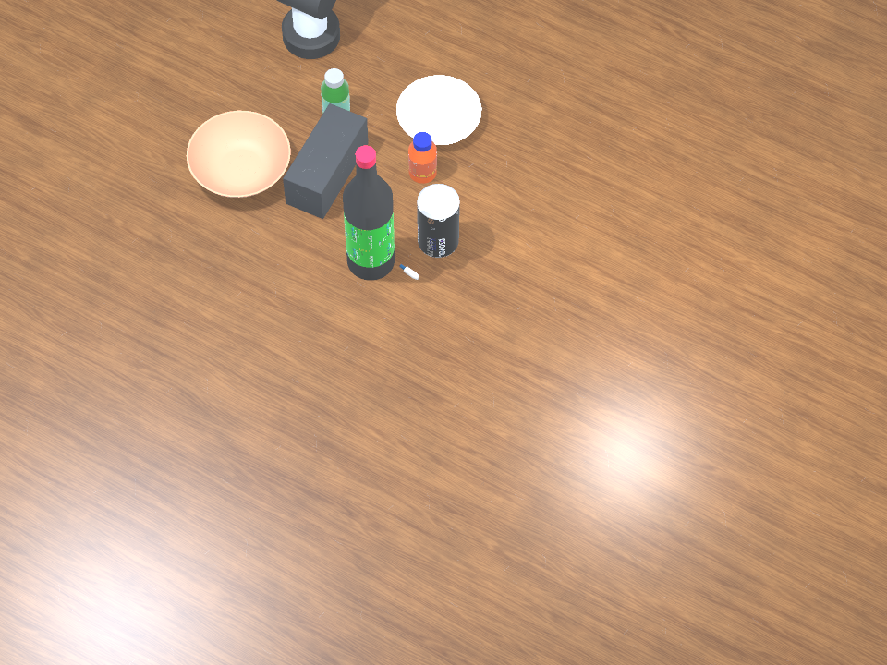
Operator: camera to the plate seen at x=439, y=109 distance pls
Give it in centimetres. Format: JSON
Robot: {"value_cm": 349}
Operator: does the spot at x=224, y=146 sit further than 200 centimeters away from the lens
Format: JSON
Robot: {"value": true}
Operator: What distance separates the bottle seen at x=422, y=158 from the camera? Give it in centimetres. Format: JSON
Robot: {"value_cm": 336}
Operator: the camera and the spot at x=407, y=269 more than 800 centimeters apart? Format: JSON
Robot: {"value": false}
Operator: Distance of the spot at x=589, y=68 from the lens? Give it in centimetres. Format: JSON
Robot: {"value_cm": 353}
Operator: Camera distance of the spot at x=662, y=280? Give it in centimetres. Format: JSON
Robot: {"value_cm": 333}
